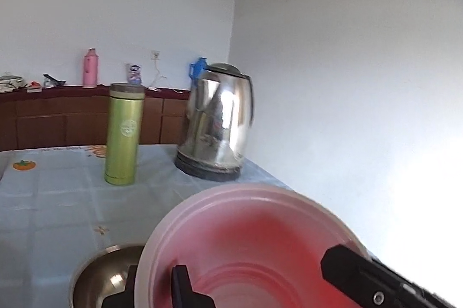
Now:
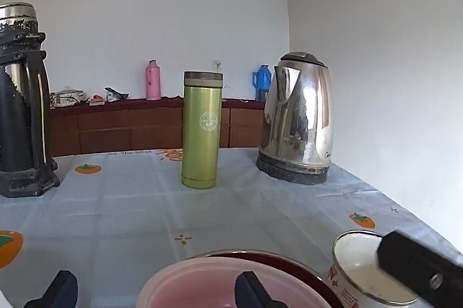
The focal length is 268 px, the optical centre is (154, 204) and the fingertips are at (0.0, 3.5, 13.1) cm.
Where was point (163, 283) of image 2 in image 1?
[85, 267]
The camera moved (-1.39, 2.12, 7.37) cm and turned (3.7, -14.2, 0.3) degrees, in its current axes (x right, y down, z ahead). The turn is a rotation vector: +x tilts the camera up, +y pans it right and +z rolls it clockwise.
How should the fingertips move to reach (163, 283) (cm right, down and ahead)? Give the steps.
Same point in image 1: (85, 267)
Lens distortion: too large to triangulate
Depth by eye ~ 14.9 cm
Right of the camera ~ 0.5 cm
Down from the camera ~ 4.6 cm
From the fingertips = (right, down, depth) - fingertips = (0.5, 4.6, 14.9) - (0.0, 3.5, 13.1) = (0.5, 1.1, 1.8) cm
Would the fingertips close on that exact spot? maybe
